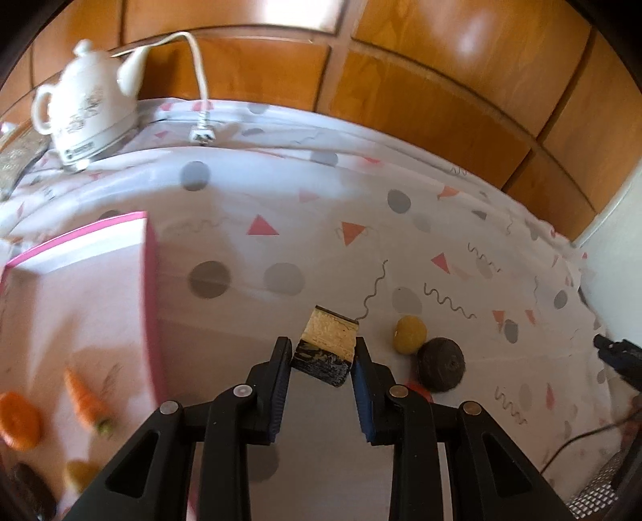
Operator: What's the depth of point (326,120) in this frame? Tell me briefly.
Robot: Roughly 11.7 inches.
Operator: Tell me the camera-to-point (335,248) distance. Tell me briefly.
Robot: I'd estimate 8.1 inches.
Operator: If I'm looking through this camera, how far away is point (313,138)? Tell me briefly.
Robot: It's about 11.2 inches away.
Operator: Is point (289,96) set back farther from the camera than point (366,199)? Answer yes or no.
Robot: yes
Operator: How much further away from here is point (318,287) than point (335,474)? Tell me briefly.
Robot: About 2.7 inches further away.
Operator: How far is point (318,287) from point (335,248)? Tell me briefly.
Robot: 1.7 inches or so.
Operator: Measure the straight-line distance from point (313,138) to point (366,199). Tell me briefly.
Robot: Estimated: 4.8 inches.
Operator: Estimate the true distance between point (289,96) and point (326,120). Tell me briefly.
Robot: Best guess: 2.7 inches.
